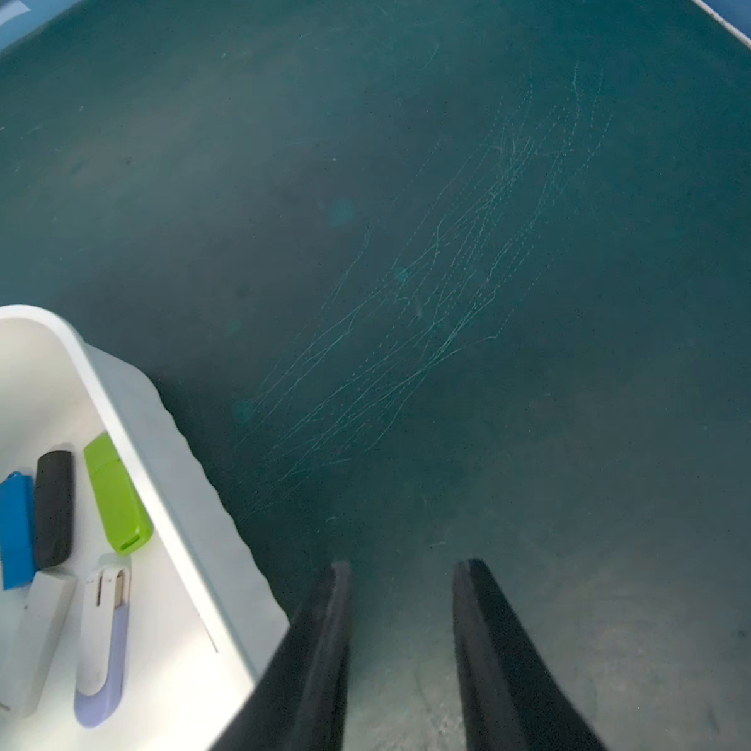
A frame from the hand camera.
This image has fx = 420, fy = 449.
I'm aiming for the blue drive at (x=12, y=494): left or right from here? left
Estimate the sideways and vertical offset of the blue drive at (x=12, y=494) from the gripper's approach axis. 8.2 inches to the left, 3.0 inches down
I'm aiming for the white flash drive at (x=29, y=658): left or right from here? left
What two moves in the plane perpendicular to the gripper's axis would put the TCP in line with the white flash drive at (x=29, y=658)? 7.0 inches to the left, 5.0 inches down
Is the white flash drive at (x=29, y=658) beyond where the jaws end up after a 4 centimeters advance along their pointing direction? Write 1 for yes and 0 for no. 1
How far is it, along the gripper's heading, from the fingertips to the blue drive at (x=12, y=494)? 4.4 inches
